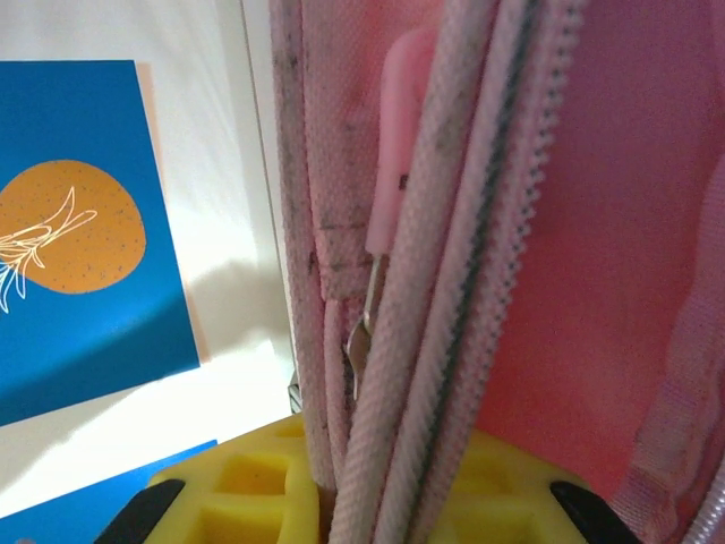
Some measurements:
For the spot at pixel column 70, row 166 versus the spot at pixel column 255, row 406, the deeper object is the spot at pixel column 255, row 406.
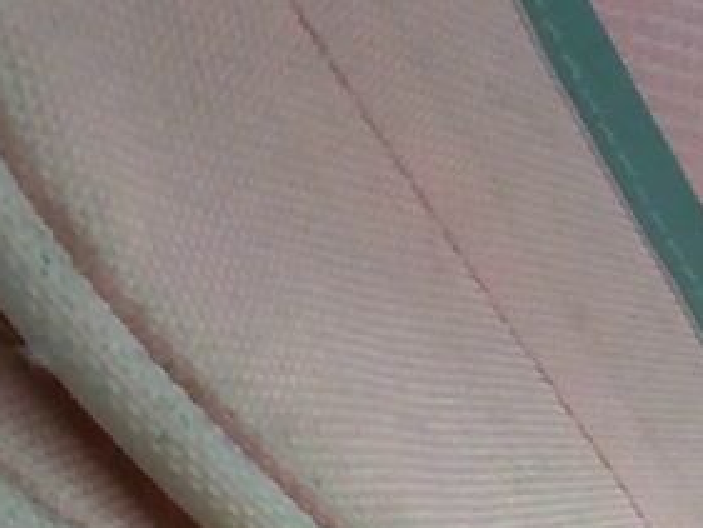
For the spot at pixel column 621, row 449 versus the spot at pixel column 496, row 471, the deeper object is the spot at pixel column 621, row 449.
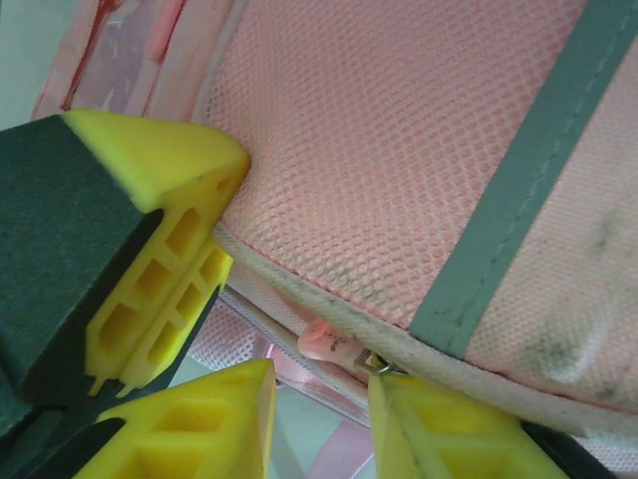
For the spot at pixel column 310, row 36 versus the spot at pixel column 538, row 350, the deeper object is the spot at pixel column 310, row 36.
